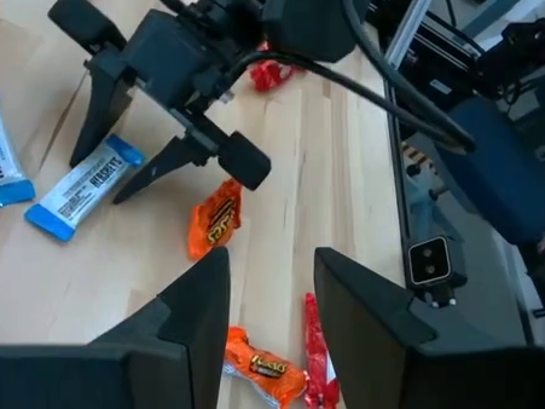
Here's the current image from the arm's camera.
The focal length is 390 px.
What is the real-world size of the orange wrapper at pixel (x=216, y=214) at its longest? No need to be exact.
6 centimetres
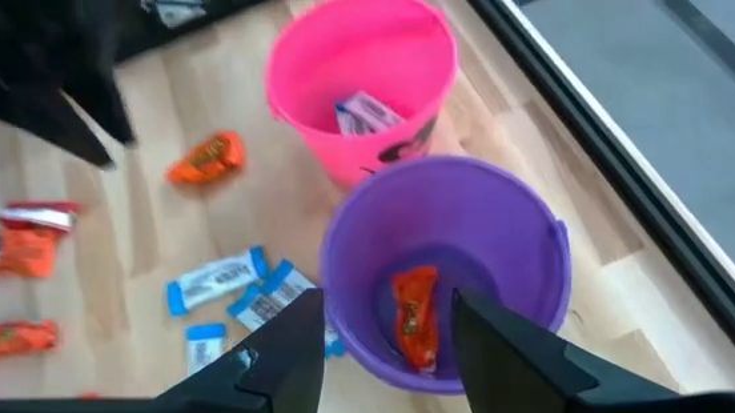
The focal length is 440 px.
What is the real-world size of the orange candy bar at pixel (x=216, y=157) at its longest? No need to be exact.
8 centimetres
